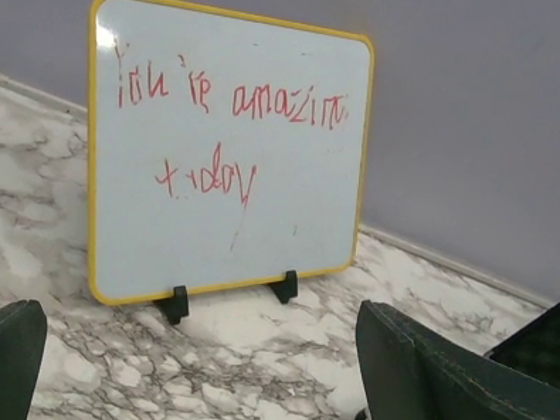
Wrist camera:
Tell me the distance from the viewpoint to the point at 90,41. Answer in mm. Just the number.

462

Tell me the distance from the viewpoint to the point at 101,47. Answer in mm. Just the number.

468

Tell me the distance from the viewpoint to the point at 495,115. Answer in mm. Just the number.

741

Tell me the distance from the viewpoint to the point at 394,236. Answer in mm. Just the number.

869

Tell me the distance from the viewpoint to the point at 31,297. Answer in mm. Just the number.

496

Tell me the distance from the viewpoint to the point at 458,40. Answer in mm. Just the number.

679

